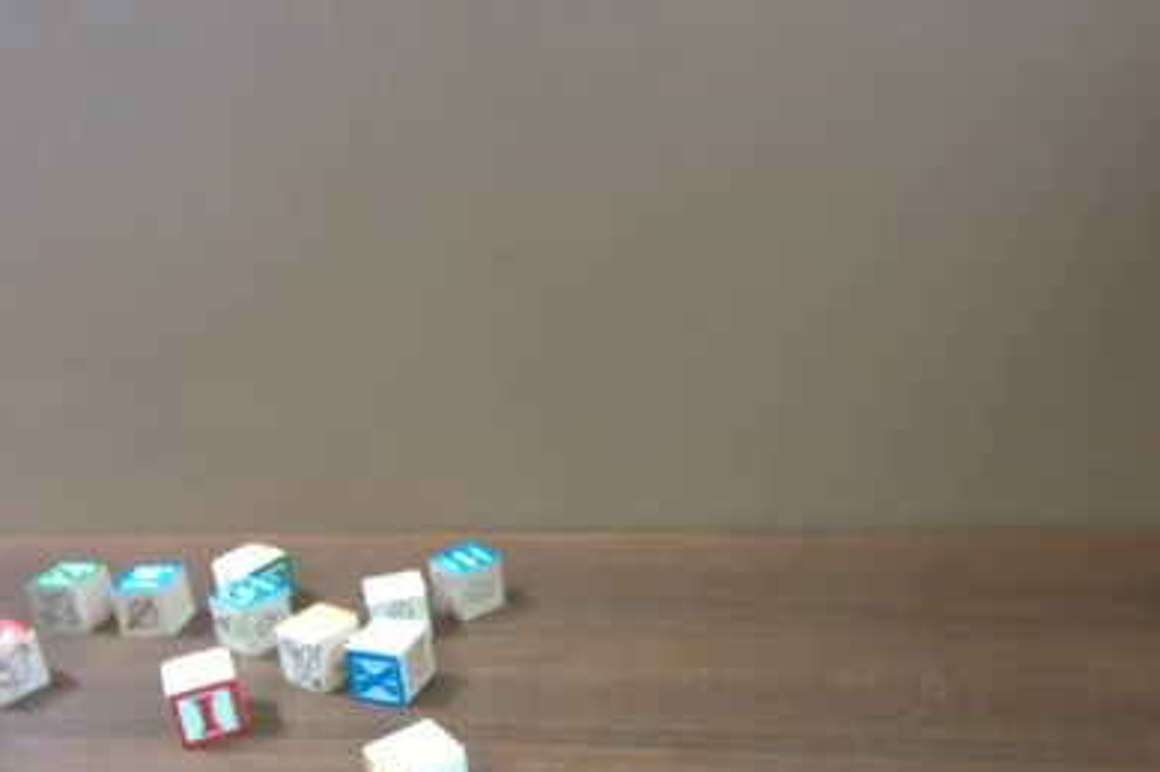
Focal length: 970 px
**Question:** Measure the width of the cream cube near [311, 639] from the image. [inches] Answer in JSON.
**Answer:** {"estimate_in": 1.4}

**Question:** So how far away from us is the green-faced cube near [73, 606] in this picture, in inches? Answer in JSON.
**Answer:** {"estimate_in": 21.0}

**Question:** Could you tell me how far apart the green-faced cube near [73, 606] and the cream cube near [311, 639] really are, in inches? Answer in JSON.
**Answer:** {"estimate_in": 6.7}

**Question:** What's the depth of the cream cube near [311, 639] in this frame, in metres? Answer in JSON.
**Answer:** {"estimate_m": 0.466}

